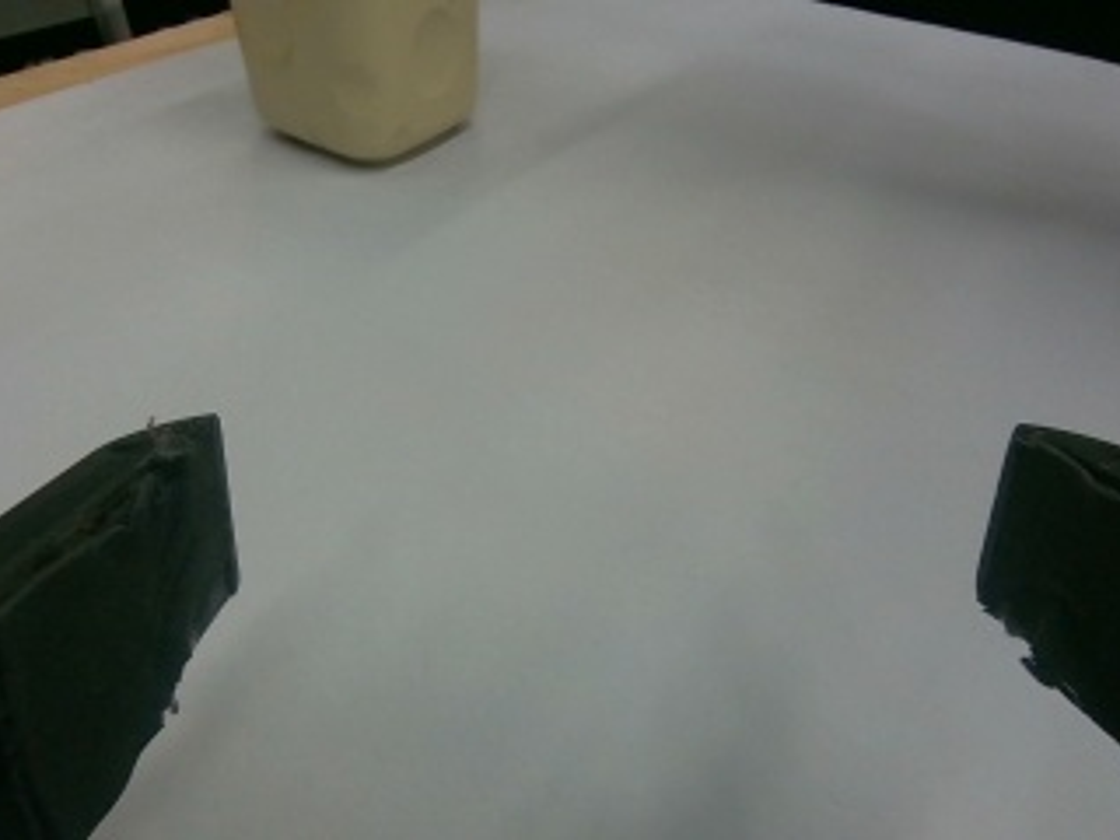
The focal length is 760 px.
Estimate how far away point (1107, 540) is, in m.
0.071
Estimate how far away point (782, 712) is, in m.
0.159
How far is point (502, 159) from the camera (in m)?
0.339
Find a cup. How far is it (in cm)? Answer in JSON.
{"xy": [358, 68], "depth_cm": 29.4}
